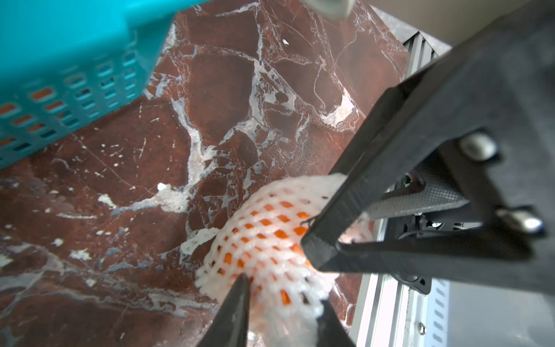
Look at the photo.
Input: How far does the spot at pixel (225, 260) lie from the point of view of this shot? (in cm) Digits only.
Output: 10.0
Input: Depth reading at the spot at pixel (131, 277)? (in cm) Digits only.
Output: 11.4
Input: What's the z-distance of the spot at pixel (283, 20) from the camera? (in cm) Digits only.
Output: 21.8
Input: When you look at this photo, can you tell me which of the two, the spot at pixel (303, 265) or the spot at pixel (132, 188), is positioned farther away from the camera that took it?
Output: spot at pixel (132, 188)
Input: Tell me the distance from the viewpoint to the spot at pixel (178, 30). (in cm) Digits only.
Output: 16.1
Input: How far is the spot at pixel (79, 228) from me, looking through this camera? (in cm) Digits only.
Output: 10.9
